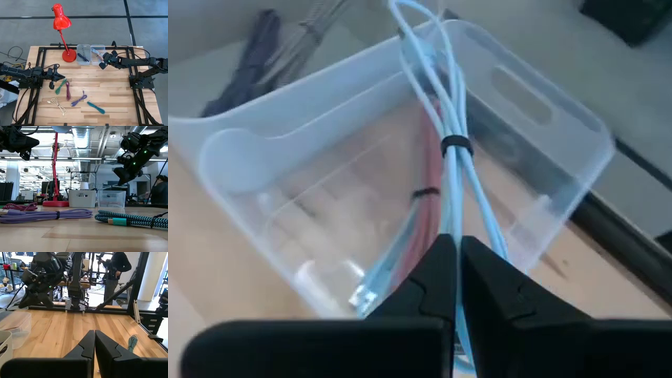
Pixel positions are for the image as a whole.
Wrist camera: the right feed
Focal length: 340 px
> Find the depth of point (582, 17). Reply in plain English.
Around 224.1 cm.
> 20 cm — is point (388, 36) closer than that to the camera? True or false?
false
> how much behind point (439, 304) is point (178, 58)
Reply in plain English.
About 18.9 cm further away.
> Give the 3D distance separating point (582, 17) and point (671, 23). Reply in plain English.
Just about 67.6 cm.
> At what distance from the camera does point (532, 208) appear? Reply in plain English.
Approximately 26.5 cm.
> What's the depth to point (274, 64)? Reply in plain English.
The camera is 24.7 cm from point (274, 64).
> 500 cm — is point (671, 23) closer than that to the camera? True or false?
true
